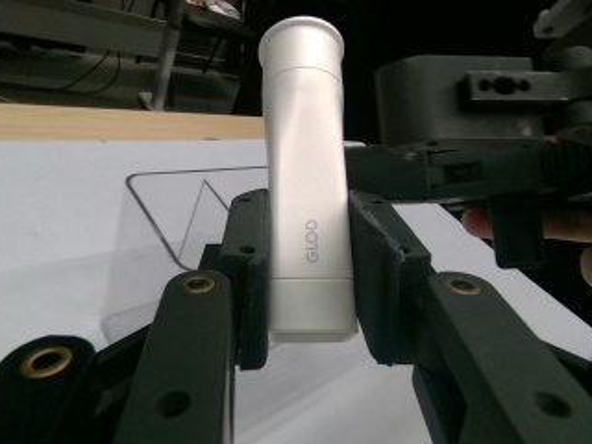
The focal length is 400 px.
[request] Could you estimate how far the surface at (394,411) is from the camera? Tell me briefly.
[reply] Somewhere near 26.3 cm.
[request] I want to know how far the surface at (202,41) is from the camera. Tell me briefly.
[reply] Estimated at 221.3 cm.
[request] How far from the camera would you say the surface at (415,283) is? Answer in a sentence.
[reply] It's about 7.3 cm away.
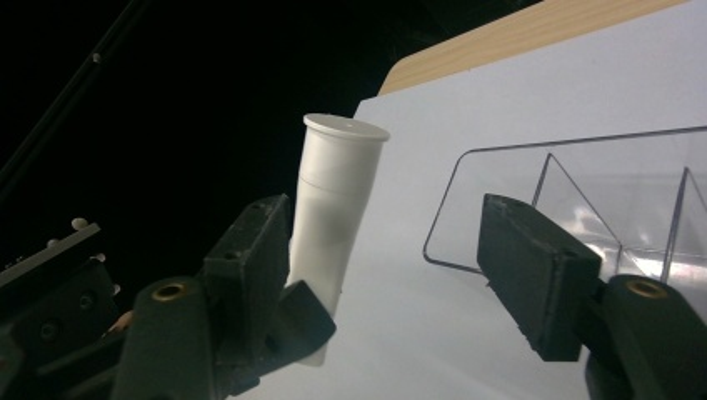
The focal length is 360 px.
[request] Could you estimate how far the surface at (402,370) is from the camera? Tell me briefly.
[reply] Somewhere near 26.9 cm.
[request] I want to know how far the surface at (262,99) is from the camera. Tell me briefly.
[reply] Estimated at 110.5 cm.
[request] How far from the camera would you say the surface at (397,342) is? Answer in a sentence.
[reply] It's about 28.5 cm away.
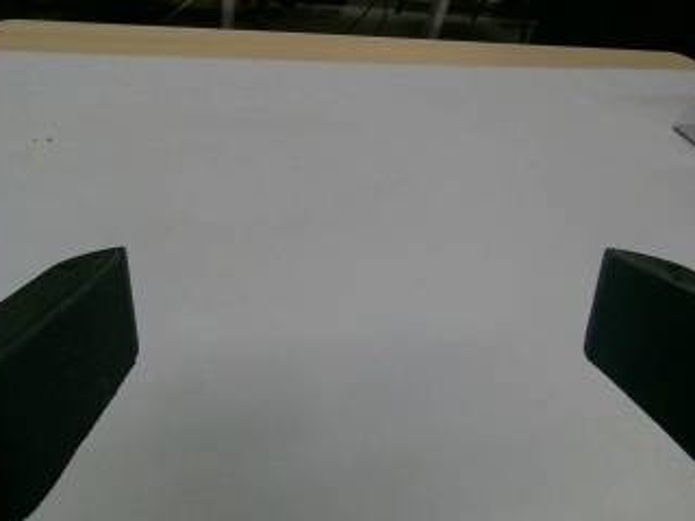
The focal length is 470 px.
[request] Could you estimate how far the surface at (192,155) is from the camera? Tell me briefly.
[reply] Somewhere near 27.9 cm.
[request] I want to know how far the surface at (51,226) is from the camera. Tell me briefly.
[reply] Estimated at 22.3 cm.
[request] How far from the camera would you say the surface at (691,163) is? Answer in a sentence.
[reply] It's about 39.3 cm away.
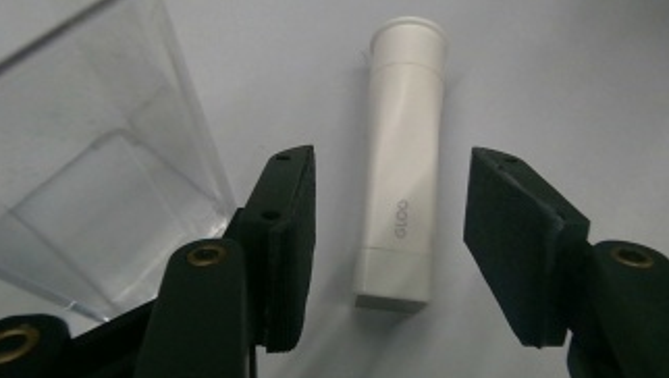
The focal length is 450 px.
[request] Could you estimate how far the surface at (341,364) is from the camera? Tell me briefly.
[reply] Somewhere near 11.9 cm.
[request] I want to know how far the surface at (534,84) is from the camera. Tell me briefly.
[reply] Estimated at 16.5 cm.
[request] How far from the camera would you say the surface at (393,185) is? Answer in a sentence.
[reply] It's about 11.8 cm away.
